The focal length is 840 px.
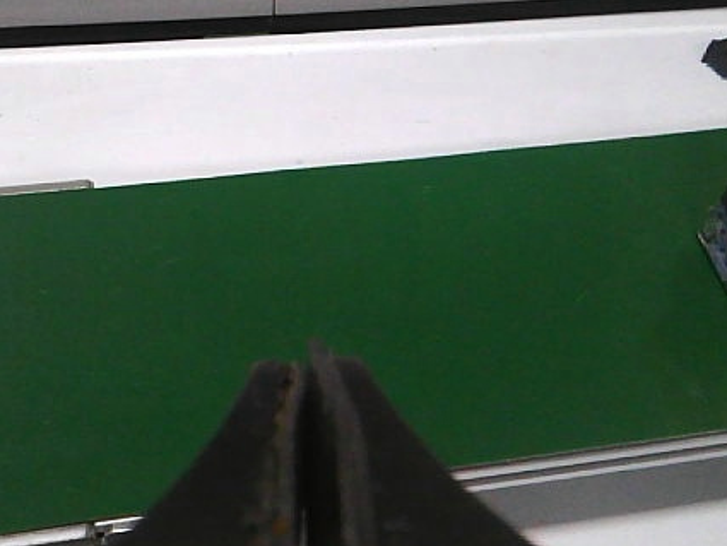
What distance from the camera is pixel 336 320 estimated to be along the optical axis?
1.098 ft

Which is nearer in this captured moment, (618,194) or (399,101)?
(618,194)

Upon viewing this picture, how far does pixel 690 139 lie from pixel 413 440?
0.364m

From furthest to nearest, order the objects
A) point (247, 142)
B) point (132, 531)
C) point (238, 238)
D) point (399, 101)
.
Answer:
point (399, 101)
point (247, 142)
point (238, 238)
point (132, 531)

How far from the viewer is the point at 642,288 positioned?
1.176ft

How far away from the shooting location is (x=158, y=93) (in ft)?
1.641

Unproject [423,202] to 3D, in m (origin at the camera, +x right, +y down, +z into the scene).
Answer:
(0.027, -0.031, 0.376)

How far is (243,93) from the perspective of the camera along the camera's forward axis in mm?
508

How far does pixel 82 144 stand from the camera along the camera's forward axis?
0.469 meters

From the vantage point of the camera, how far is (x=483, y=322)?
1.118ft

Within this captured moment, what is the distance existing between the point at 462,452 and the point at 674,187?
0.565 feet

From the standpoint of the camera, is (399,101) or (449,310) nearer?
(449,310)

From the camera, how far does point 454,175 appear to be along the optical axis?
0.388 meters

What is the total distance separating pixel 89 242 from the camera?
34.4cm

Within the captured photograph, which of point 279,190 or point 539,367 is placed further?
point 279,190

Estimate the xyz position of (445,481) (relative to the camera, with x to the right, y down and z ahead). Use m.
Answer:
(0.008, 0.020, 0.085)

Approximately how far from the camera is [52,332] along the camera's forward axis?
318 mm

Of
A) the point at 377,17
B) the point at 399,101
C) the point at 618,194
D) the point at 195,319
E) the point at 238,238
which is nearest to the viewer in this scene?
the point at 195,319

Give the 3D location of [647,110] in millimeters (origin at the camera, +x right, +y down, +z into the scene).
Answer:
(175, -101, 532)

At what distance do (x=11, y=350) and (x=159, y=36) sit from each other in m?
0.287

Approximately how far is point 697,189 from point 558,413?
142mm

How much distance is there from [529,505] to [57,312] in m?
0.204
